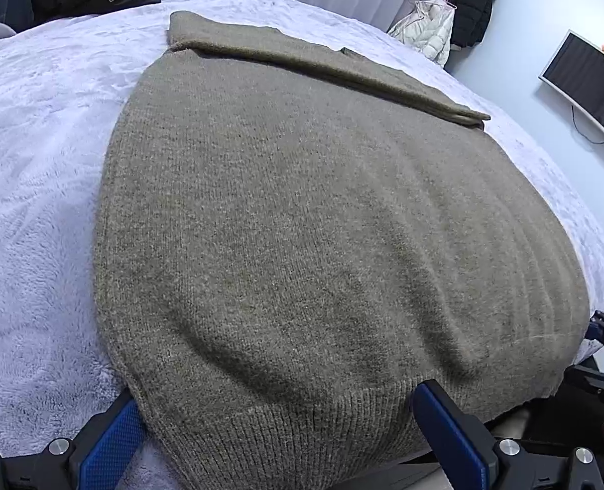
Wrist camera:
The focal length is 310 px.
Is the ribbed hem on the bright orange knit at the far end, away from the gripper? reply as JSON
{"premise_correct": false, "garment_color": "olive-grey", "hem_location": "near end, by the gripper"}
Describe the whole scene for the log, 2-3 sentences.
An olive-grey knit garment is spread over a fluffy pale lilac cover, with its far end folded over. Blue-padded black gripper fingers show at the bottom edge, close to the ribbed hem. In the background there's a dark wall-mounted panel on the right and some clothing near the top.
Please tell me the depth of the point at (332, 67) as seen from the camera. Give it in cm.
The camera is 26.7 centimetres from the point at (332, 67).
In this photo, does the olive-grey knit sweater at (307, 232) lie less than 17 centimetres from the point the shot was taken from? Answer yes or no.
Yes.
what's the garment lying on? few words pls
A fluffy, pale lilac blanket
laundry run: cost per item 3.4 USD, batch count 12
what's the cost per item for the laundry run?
3.4 USD
